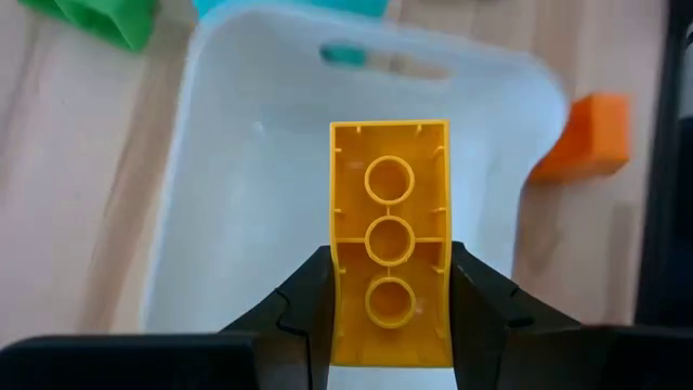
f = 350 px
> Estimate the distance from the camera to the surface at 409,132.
About 9.5 cm
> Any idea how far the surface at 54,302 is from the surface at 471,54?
About 22.2 cm
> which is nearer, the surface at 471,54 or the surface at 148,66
The surface at 471,54
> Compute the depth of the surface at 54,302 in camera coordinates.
About 17.2 cm
